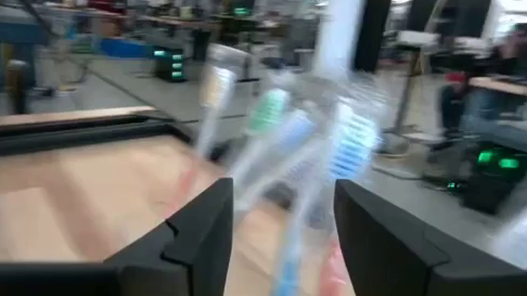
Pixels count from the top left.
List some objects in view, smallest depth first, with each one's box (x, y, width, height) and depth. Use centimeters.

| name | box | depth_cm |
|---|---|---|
| clear plastic packaged toothbrush | [170, 44, 77, 169] | 25.5 |
| black computer tower | [153, 46, 34, 36] | 493.2 |
| blue bin | [100, 38, 53, 21] | 520.8 |

